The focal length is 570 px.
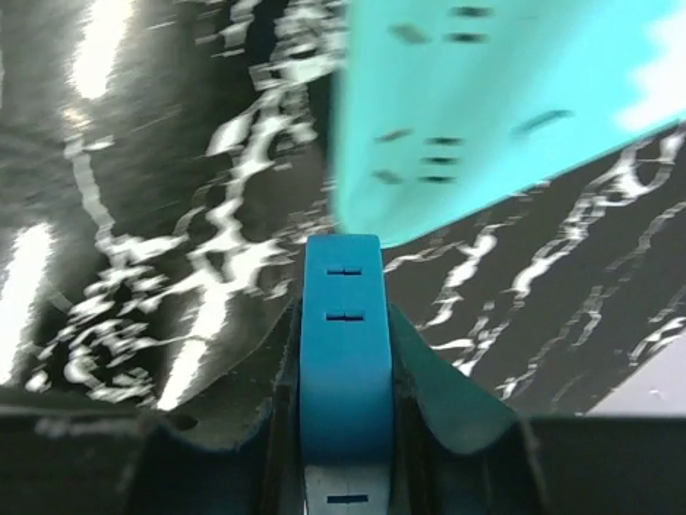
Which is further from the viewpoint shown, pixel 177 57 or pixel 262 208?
pixel 262 208

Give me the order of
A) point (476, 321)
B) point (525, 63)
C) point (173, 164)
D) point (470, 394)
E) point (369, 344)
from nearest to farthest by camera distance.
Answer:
point (470, 394) → point (369, 344) → point (525, 63) → point (173, 164) → point (476, 321)

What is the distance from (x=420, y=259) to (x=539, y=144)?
3.42 inches

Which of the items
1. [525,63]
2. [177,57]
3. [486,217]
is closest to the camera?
[525,63]

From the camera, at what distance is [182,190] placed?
0.630 ft

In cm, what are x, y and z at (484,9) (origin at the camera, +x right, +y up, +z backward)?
(3.4, 5.9, -13.3)

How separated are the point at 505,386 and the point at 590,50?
21.1cm

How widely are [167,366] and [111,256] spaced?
64 millimetres

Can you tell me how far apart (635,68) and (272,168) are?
112 millimetres

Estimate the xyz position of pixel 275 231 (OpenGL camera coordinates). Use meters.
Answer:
(-0.025, 0.010, -0.211)

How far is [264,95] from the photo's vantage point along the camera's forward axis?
176 mm

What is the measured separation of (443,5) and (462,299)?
149mm

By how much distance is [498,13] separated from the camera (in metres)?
0.13

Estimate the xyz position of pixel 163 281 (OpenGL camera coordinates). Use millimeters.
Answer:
(-67, -9, -216)

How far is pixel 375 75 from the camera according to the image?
14.6cm

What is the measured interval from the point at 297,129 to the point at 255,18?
0.04 metres

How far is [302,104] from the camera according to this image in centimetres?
18.0

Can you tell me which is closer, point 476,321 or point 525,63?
point 525,63

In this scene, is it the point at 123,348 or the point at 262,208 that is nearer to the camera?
the point at 262,208

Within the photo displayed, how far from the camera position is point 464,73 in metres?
0.14

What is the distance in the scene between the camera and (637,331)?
0.988 ft

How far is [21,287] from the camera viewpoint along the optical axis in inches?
8.08

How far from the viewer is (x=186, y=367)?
25.0cm
